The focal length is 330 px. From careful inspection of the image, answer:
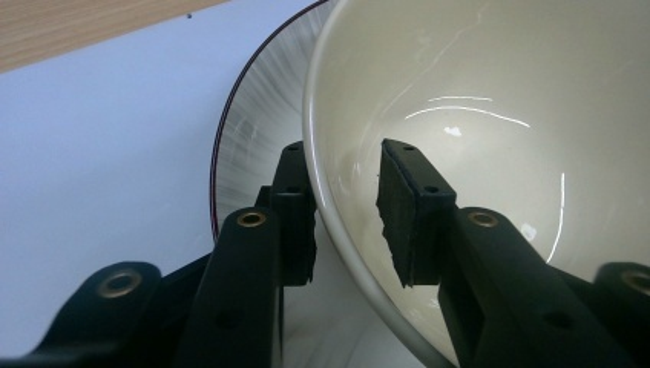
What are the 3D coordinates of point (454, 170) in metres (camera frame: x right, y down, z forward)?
(0.053, -0.005, 0.133)

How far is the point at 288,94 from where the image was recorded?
0.130 metres

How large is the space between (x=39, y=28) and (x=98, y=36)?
1.18 inches

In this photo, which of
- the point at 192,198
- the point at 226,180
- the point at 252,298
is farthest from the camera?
the point at 192,198

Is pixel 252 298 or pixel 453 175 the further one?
pixel 453 175

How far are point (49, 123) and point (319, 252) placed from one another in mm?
124

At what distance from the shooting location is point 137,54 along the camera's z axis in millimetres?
151

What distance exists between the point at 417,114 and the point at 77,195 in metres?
0.137

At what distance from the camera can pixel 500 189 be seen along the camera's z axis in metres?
0.129

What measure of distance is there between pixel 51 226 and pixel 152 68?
0.077m

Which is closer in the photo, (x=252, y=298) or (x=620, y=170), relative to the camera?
(x=252, y=298)

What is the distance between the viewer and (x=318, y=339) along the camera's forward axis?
0.106 m

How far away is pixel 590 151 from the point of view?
122 millimetres

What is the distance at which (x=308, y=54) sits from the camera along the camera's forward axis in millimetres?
133

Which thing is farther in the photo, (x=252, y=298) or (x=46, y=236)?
(x=46, y=236)

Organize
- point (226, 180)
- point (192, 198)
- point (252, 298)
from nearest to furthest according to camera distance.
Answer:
point (252, 298) < point (226, 180) < point (192, 198)

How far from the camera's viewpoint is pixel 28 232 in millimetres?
121

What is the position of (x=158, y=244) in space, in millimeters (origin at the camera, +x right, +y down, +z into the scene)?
(-62, 23, 124)

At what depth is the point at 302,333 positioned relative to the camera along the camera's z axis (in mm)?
105

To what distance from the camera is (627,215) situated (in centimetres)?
11.2

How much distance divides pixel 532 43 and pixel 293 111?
8.9 cm

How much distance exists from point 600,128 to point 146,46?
19.0 cm

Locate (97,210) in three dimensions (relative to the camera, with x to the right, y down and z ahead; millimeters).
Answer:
(-87, 11, 126)
